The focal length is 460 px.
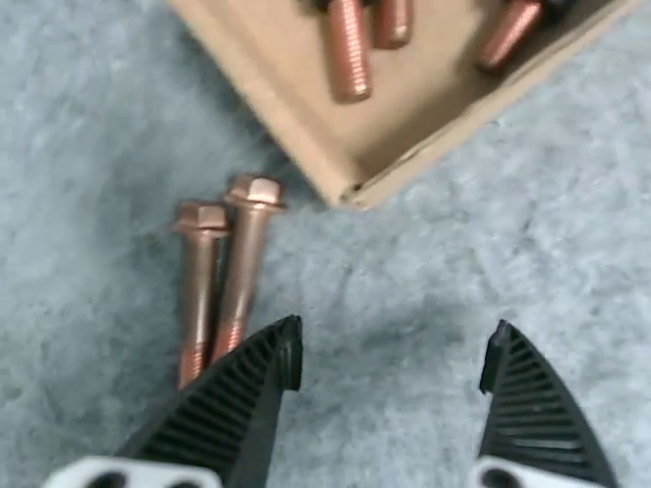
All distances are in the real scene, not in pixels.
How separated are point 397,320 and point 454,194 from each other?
0.133 feet

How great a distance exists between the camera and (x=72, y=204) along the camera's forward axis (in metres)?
0.161

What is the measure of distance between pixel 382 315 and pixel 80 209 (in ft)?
0.363

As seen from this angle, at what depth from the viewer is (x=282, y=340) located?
111mm

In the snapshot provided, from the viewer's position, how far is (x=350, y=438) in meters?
0.140

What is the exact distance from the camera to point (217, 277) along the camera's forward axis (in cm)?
14.7

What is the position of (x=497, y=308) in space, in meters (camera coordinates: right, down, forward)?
(0.046, 0.018, 0.130)

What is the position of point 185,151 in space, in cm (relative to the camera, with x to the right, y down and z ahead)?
(-5.0, -3.0, 15.1)

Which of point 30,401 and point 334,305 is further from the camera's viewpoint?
point 30,401

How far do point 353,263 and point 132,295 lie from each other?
0.253 ft

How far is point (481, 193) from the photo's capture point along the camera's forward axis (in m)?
0.131

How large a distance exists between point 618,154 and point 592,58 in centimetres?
2.7

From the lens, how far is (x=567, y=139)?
0.413ft

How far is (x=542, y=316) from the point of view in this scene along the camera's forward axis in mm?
128

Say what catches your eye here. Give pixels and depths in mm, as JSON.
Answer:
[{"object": "cardboard box", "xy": [306, 133], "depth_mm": 102}]

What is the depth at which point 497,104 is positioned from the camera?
101 mm

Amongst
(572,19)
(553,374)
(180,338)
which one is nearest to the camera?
(553,374)

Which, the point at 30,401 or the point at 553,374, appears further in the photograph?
the point at 30,401
